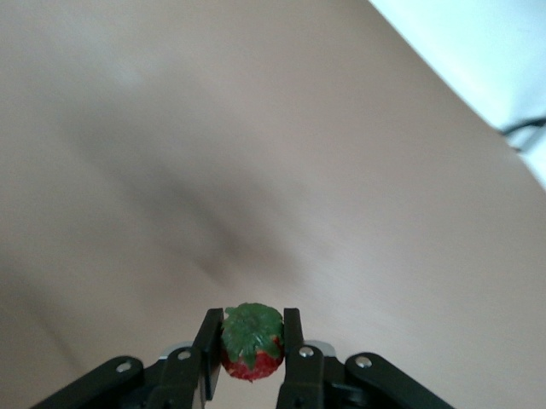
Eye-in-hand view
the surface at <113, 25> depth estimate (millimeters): 248
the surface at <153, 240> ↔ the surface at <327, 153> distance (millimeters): 146
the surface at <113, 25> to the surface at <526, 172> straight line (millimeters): 336
